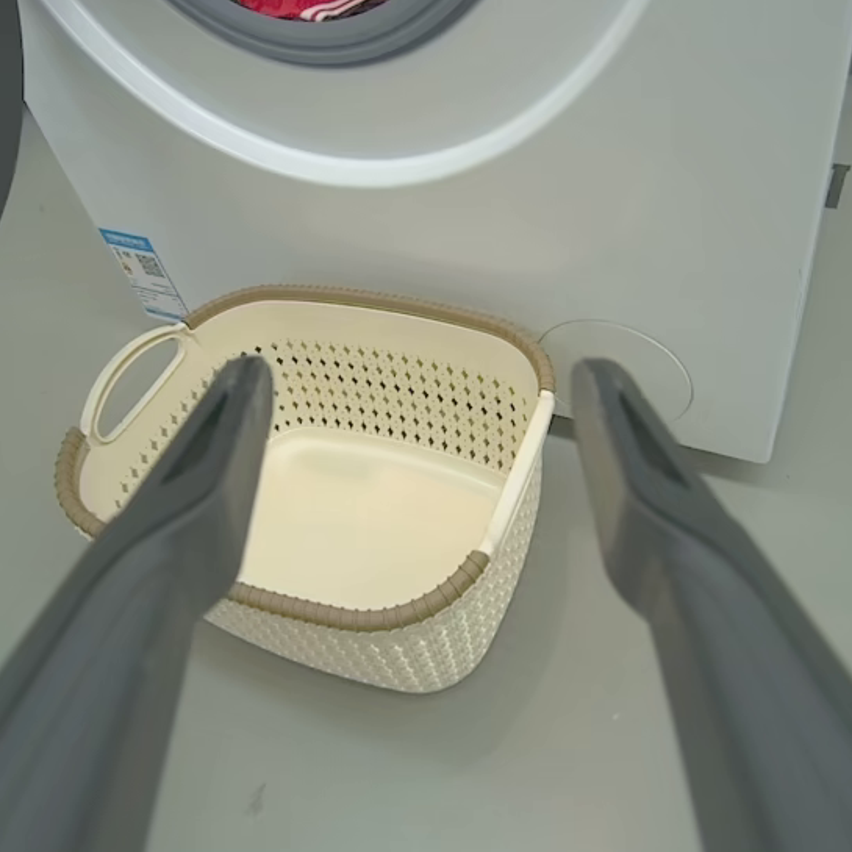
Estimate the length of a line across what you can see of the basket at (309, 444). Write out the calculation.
Actual size ≈ 24.4 cm
Edges: (253, 642), (353, 291)
Apparent size = sqrt((353 - 253)^2 + (642 - 291)^2) = 365 px
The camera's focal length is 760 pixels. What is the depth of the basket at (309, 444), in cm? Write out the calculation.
Distance = focal length * actual size / apparent size = 760 * 24.4 / 365 = 50.8 cm
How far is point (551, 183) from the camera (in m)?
0.430
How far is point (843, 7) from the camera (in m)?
0.310
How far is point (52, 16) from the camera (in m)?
0.527
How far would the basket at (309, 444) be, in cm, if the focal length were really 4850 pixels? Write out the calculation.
Distance = focal length * actual size / apparent size = 4850 * 24.4 / 365 = 324.2 cm
